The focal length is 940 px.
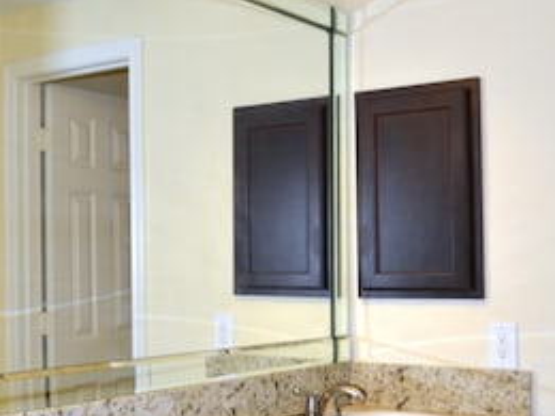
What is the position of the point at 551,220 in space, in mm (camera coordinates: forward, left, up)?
(2465, -708, -34)

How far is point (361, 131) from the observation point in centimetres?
276

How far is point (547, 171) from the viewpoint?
248cm

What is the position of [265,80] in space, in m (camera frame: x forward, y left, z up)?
(2.67, 0.03, 0.36)

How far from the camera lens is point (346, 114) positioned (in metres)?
2.80

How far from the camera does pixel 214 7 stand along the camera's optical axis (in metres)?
2.46

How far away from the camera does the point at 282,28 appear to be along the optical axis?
2689mm

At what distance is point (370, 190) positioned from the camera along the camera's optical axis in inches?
108

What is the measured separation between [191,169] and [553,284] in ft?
3.23

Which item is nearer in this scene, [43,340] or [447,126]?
[43,340]

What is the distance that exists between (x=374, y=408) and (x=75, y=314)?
103cm

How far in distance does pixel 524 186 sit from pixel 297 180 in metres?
0.63

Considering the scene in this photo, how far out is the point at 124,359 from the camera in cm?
207

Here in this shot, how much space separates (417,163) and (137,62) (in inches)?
34.2

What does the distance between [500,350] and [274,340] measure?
607mm

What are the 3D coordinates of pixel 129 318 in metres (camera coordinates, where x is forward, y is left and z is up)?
(2.13, 0.34, -0.25)

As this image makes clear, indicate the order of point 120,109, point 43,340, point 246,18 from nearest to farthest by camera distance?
point 43,340
point 120,109
point 246,18

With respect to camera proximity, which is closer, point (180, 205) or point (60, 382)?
point (60, 382)

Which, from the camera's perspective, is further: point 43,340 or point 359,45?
point 359,45

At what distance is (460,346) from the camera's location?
2.58 m

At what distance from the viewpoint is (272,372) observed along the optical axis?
2471 mm

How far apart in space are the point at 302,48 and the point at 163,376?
1.09m

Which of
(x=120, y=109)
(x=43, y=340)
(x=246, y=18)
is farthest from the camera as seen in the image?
(x=246, y=18)
